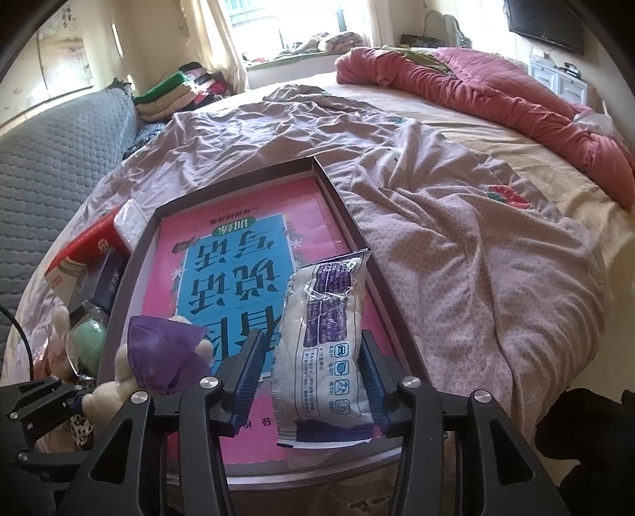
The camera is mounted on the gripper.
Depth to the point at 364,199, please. In camera coordinates, the point at 364,199 has a depth of 239 mm.
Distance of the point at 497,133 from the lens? The point at 497,133 lies at roughly 361 mm from the camera.
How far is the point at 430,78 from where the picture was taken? From the viewpoint of this photo, the point at 430,78 is 537 mm away.
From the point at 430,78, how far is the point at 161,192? Measured point to point, the point at 430,78 and the point at 161,192 are 831 mm apart.
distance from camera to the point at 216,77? The point at 216,77 appears at a camera distance of 1733 mm.
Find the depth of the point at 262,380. Looking through the camera, the point at 262,380 is about 145 mm away.
